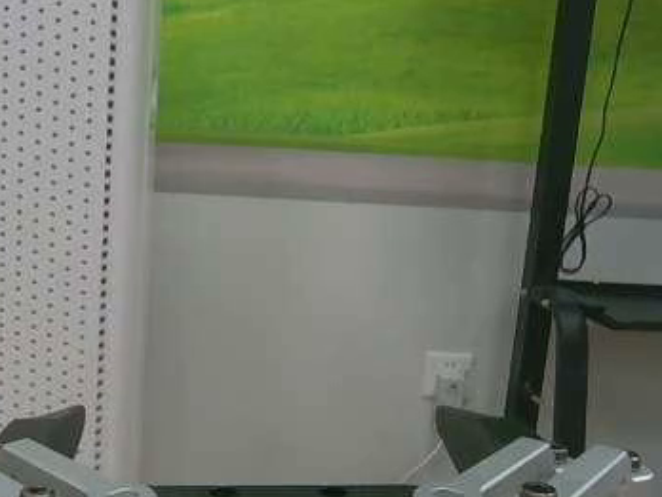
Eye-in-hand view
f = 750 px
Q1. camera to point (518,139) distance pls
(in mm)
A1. ~1328 millimeters

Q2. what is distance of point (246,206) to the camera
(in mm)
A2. ~1284 millimeters

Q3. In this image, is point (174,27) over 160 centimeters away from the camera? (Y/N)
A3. N

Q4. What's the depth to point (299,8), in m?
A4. ~1.24 meters

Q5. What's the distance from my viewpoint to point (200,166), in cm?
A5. ~126 centimeters

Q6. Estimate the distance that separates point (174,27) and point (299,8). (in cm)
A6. ~21 centimeters

